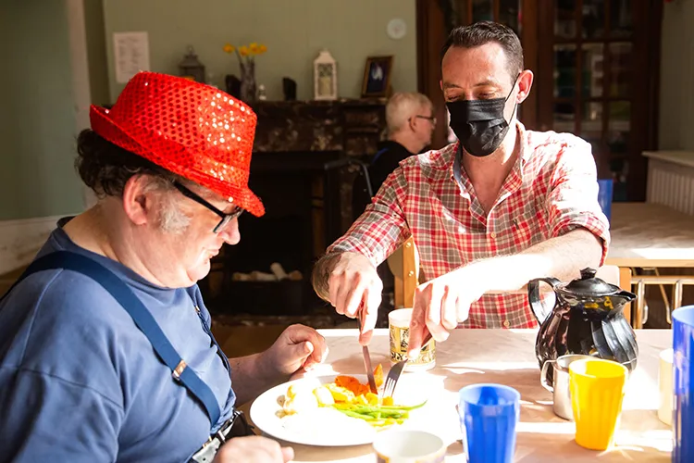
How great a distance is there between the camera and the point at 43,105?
5039 millimetres

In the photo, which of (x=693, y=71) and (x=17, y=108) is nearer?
(x=693, y=71)

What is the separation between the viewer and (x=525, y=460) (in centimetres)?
98

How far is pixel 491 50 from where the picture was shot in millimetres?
1743

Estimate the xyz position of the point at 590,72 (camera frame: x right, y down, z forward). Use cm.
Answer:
(157, -102, 446)

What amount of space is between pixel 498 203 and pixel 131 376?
1.12m

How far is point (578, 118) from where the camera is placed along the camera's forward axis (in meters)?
4.51

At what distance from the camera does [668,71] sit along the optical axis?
4.35 metres

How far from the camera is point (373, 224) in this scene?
186 centimetres

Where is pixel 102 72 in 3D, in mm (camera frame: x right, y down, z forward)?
(-1765, -1145, 4988)

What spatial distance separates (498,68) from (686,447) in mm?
1100

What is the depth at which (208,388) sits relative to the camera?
1086 mm

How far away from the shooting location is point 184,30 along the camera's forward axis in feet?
15.4

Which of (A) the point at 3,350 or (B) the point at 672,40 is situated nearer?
(A) the point at 3,350

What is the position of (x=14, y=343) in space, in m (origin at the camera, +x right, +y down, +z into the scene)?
(-0.41, 0.14, 0.85)

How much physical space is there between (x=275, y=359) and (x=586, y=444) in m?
0.62

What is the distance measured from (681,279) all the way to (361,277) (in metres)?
1.32

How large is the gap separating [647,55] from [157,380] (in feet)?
14.0

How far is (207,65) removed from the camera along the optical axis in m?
4.70

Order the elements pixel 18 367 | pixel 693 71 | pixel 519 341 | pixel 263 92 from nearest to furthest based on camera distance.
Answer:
1. pixel 18 367
2. pixel 519 341
3. pixel 693 71
4. pixel 263 92

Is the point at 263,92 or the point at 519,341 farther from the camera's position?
the point at 263,92

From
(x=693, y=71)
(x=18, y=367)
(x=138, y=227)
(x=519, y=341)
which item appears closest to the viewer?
(x=18, y=367)

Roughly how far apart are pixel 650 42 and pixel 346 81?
6.40ft
